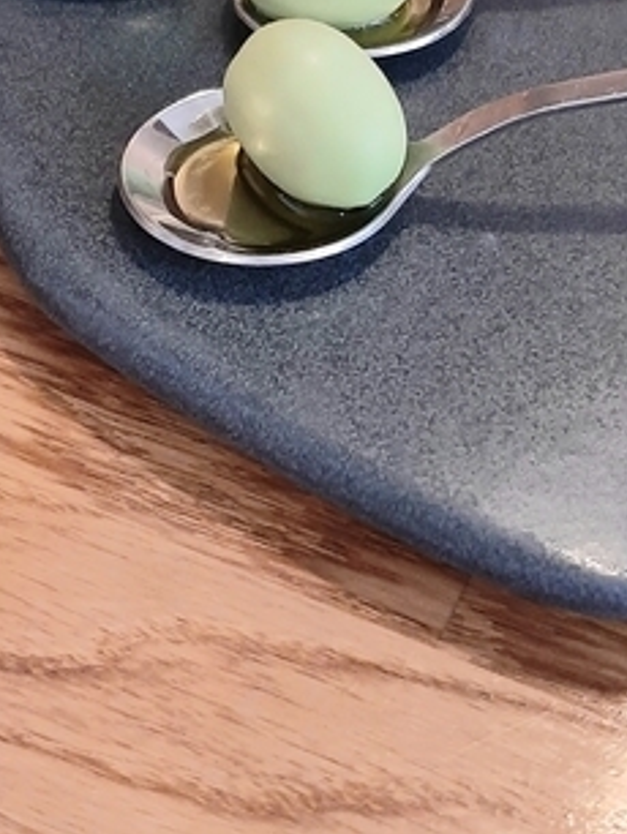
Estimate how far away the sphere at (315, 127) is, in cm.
23.9
